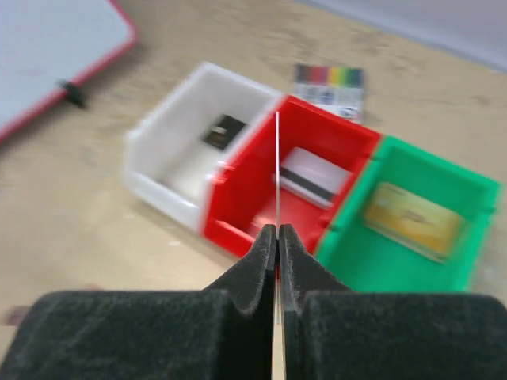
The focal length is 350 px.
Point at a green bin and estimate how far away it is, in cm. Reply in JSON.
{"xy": [371, 263], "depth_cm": 36.9}
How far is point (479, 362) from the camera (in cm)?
3.0
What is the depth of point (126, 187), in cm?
43.2
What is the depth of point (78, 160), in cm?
45.7
